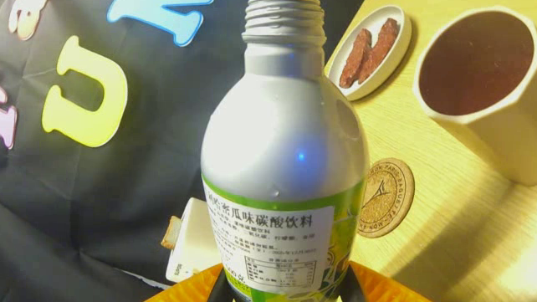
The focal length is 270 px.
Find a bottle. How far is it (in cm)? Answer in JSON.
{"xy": [285, 155], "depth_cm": 7.6}
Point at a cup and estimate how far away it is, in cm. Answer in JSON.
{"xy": [498, 92], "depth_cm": 14.4}
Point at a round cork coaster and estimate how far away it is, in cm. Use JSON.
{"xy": [390, 180], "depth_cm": 25.9}
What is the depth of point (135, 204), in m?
0.70
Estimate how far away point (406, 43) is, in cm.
31.5
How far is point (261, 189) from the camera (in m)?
0.08
